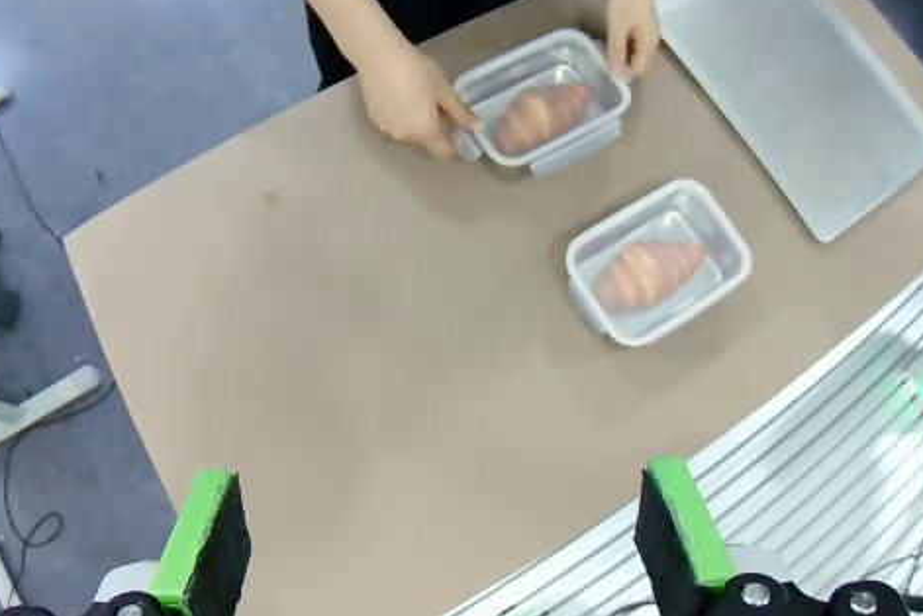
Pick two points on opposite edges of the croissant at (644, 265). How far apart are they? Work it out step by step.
True size ≈ 6.9 cm
Opposite edges: (629, 246), (667, 296)
Size in pixels = √((667 − 629)² + (296 − 246)²) = 63 px
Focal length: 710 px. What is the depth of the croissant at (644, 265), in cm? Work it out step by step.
Depth = focal length × true size ÷ size in pixels = 710 × 6.9 ÷ 63 = 77.8 cm
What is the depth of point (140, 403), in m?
0.744
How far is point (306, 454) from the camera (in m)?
0.730
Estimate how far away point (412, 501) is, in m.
0.716
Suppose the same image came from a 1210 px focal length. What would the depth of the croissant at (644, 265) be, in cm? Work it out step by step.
Depth = focal length × true size ÷ size in pixels = 1210 × 6.9 ÷ 63 = 132.5 cm
